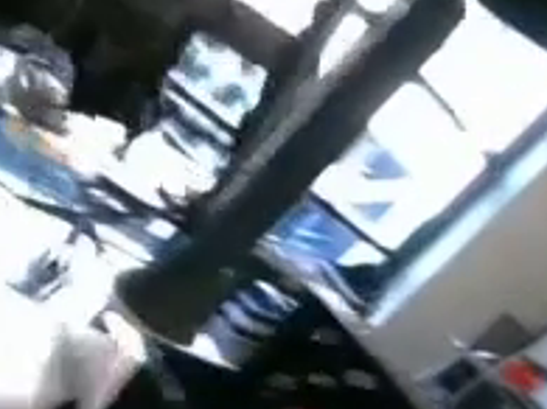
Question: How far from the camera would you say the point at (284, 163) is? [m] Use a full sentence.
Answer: Looking through the camera, the point at (284, 163) is about 2.136 meters away.

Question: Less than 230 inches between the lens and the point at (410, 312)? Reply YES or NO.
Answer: YES

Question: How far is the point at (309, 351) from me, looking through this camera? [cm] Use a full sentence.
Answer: The depth of the point at (309, 351) is 35.5 centimeters.

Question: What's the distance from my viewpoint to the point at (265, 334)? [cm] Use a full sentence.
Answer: Along the camera's viewing axis, the point at (265, 334) is 36.6 centimeters out.

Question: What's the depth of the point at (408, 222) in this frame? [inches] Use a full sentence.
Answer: Seen from the camera, the point at (408, 222) lies at a depth of 180.4 inches.

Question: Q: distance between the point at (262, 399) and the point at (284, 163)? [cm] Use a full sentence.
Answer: The point at (262, 399) and the point at (284, 163) are 179.5 centimeters apart.

